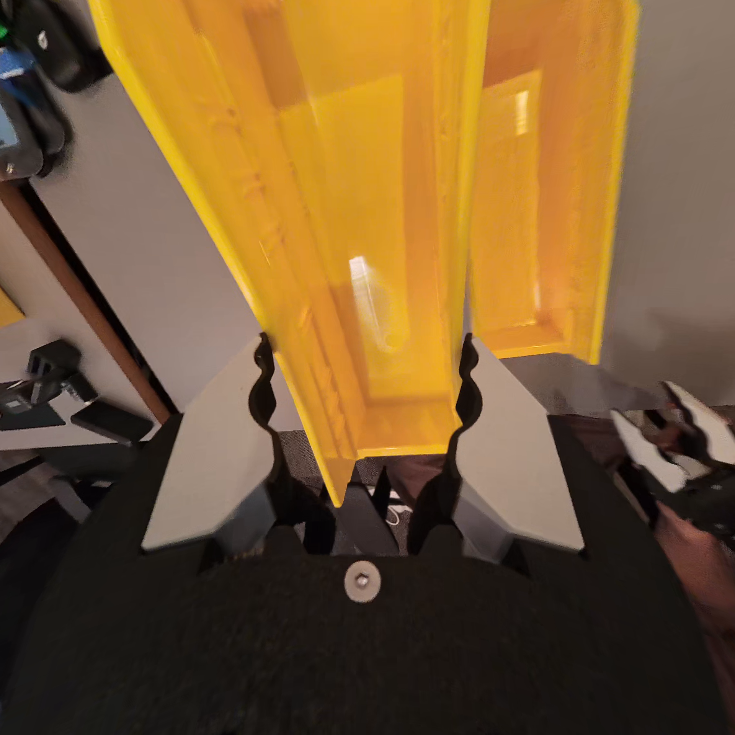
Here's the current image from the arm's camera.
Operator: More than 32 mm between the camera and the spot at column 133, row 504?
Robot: yes
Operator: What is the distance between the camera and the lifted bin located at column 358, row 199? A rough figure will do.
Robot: It's about 20 cm away.
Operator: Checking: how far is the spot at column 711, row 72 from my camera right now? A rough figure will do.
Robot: Roughly 29 cm.
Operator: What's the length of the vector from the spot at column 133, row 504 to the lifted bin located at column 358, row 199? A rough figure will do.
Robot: 20 cm or so.
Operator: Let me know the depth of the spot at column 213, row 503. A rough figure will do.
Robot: The camera is 7 cm from the spot at column 213, row 503.
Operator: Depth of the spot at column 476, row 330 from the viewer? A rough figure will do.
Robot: I'd say 37 cm.
